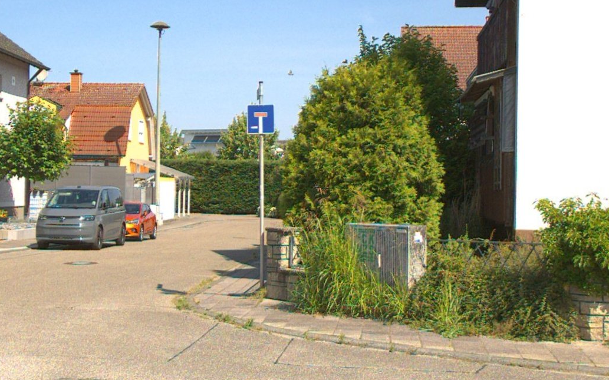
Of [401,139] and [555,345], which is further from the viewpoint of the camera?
[401,139]

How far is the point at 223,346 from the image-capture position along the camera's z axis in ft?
31.7

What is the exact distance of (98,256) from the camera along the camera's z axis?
2503cm

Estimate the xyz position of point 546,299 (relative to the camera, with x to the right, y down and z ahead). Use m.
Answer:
(2.53, 1.10, 10.25)

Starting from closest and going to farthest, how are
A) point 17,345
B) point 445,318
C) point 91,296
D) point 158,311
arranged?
point 17,345, point 445,318, point 158,311, point 91,296

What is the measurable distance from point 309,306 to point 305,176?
569 centimetres

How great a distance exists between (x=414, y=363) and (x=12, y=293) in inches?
309

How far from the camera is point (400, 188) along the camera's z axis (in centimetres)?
1729

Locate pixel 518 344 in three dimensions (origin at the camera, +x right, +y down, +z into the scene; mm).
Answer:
(2158, 1488, 9851)

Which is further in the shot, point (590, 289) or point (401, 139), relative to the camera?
point (401, 139)

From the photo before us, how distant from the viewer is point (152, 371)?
27.0 ft

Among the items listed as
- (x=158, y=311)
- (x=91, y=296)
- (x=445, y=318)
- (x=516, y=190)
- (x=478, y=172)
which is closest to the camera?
(x=445, y=318)

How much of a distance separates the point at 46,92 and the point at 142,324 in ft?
174

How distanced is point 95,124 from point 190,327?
49197 millimetres

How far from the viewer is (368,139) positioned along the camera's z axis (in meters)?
17.3

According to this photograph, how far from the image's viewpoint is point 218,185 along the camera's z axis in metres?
76.0

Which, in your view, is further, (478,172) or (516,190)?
(478,172)

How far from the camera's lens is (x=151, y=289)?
16234mm

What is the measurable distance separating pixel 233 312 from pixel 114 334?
2397mm

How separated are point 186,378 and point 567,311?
4412 mm

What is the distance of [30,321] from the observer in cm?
1130

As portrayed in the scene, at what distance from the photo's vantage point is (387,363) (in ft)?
29.1

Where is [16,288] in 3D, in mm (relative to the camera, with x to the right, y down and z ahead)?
(-4715, 1537, 15326)
